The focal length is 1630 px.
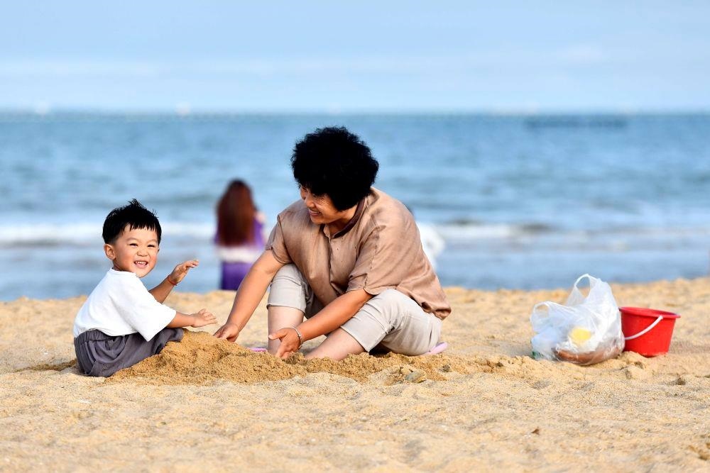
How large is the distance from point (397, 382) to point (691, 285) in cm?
782

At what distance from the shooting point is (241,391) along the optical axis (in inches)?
286

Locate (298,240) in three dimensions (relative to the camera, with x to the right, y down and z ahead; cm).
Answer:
(-30, 2, 859)

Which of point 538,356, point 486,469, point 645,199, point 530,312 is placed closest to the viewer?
point 486,469

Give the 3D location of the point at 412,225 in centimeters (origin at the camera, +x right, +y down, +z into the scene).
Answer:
(30, -6, 852)

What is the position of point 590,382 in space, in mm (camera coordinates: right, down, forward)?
(1138, 707, 7875)

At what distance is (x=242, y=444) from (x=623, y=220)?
2412cm

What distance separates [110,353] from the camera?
25.7 ft

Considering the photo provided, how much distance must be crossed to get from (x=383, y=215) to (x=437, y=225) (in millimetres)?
21215

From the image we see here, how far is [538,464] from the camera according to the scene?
5.59 metres

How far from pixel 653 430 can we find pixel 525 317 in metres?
5.80

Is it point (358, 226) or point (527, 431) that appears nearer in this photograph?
point (527, 431)

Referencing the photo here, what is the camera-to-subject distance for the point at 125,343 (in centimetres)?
790

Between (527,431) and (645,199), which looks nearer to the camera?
(527,431)

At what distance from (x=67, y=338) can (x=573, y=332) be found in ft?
11.4

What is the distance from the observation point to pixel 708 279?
1605cm

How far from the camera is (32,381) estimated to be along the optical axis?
25.4 feet

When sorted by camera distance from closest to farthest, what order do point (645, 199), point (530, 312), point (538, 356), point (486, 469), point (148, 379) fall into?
point (486, 469)
point (148, 379)
point (538, 356)
point (530, 312)
point (645, 199)

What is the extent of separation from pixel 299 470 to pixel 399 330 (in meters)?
3.16

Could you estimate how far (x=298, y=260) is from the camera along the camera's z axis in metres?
8.70

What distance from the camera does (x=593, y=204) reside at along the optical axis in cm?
3353

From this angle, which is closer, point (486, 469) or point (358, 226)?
point (486, 469)

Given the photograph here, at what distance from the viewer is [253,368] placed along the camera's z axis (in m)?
7.89
